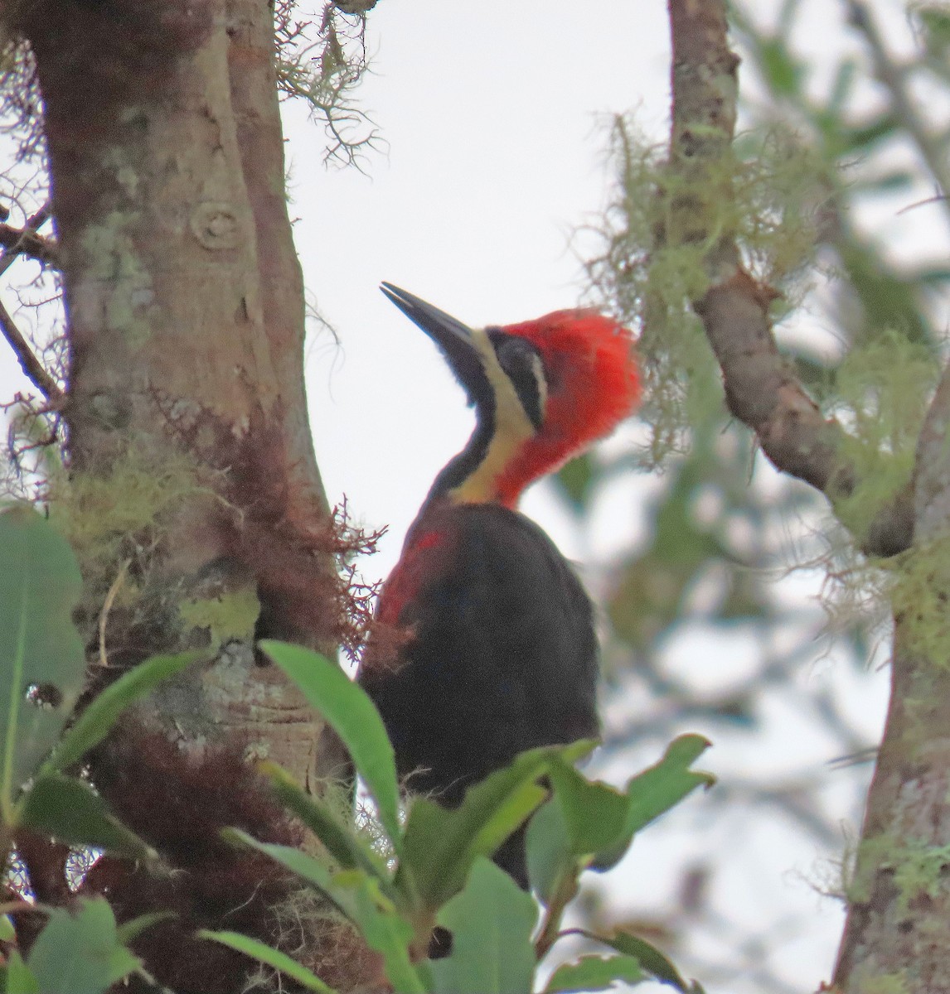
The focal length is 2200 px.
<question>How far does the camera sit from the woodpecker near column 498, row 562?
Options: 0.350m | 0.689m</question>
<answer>0.689m</answer>
